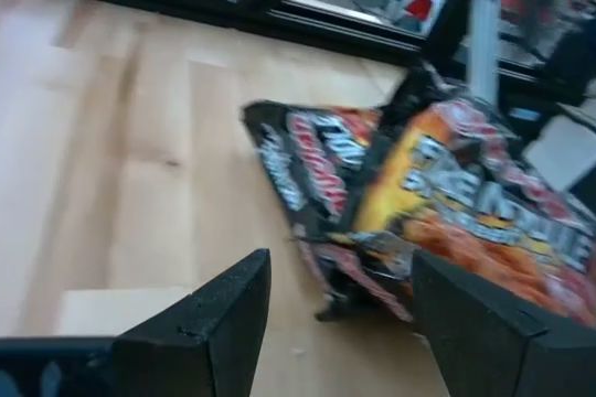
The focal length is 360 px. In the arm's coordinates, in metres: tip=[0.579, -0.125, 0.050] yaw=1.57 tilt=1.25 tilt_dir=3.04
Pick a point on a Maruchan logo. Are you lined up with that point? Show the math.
Maruchan logo: pixel (330, 186)
Where the gripper would land if lowered straight down: (301, 340)
Gap right in the picture ≈ 0.004 m
Gap up in the picture ≈ 0.062 m
Picture right, in the arm's axes = (cos(yaw), sin(yaw)) = (cos(1.57), sin(1.57)) = (0.001, 1.000)
Picture up, in the arm's axes = (-sin(yaw), cos(yaw)) = (-1.000, 0.001)
Move = gap right × picture right + gap up × picture up = 0.004 × (0.001, 1.000) + 0.062 × (-1.000, 0.001) = (-0.062, 0.004) m
Target = tip + move = (0.579, -0.125) + (-0.062, 0.004) = (0.517, -0.121) m
Distance to move = √((-0.062)² + 0.004²) = 0.062 m
Lined up (within 0.02 m)? 0.062 ≥ 0.02, so no
